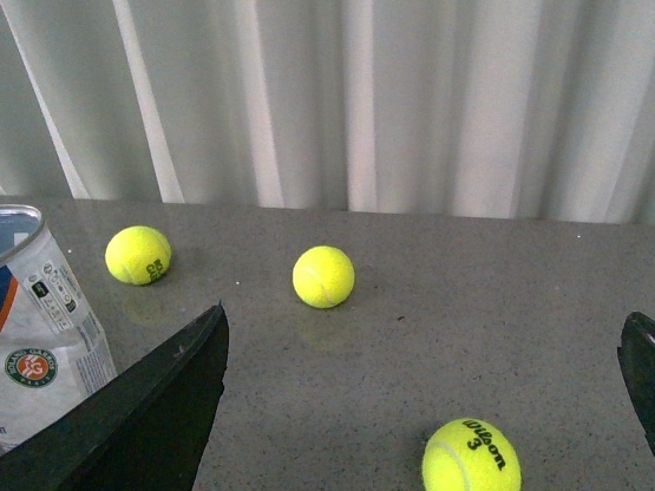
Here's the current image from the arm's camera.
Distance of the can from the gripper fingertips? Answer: My estimate: 0.276 meters.
